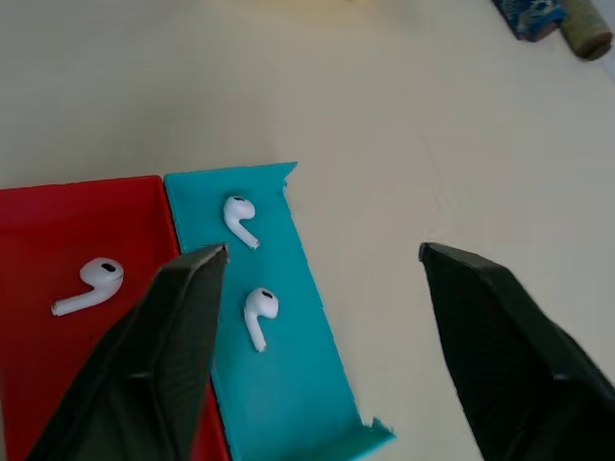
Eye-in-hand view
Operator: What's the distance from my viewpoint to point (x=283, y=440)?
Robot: 189 mm.
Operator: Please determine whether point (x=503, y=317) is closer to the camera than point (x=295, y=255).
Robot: Yes.
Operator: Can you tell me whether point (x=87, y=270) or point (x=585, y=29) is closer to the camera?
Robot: Point (x=87, y=270).
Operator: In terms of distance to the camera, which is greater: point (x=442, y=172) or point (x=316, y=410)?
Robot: Point (x=442, y=172).
